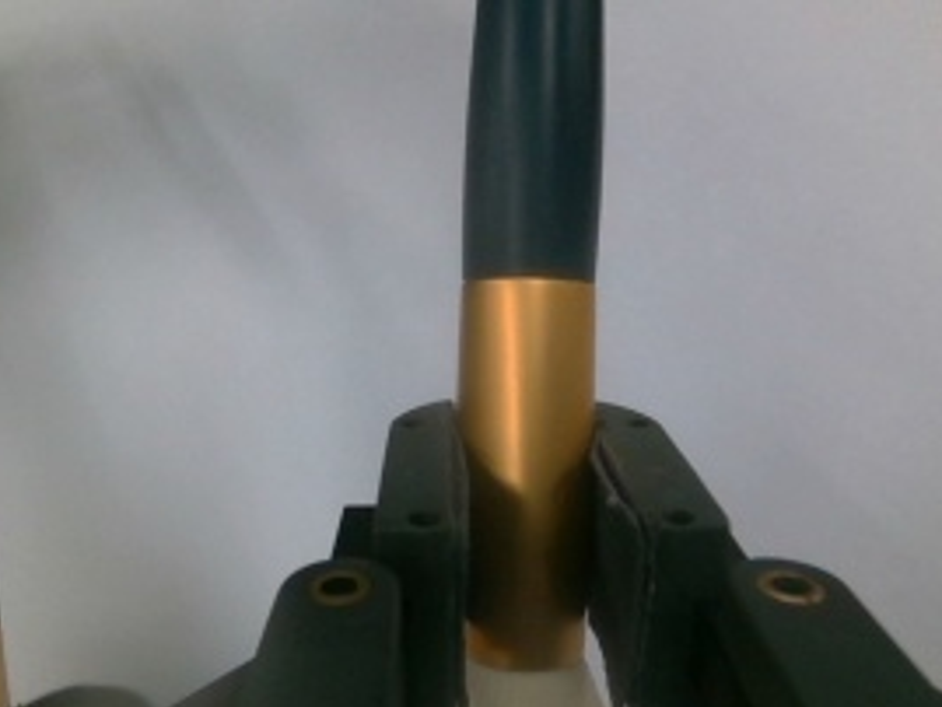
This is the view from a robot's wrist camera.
The gold ferrule has a depth from the camera of eight centimetres.
